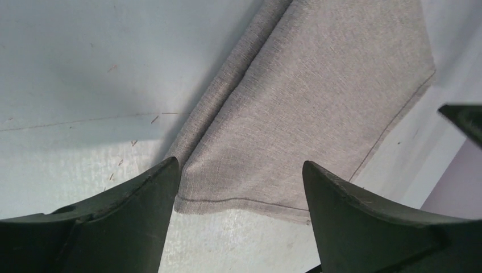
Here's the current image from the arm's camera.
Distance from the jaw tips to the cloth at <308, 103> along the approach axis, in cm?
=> 8.1 centimeters
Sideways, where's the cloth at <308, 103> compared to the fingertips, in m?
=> Right 0.062 meters
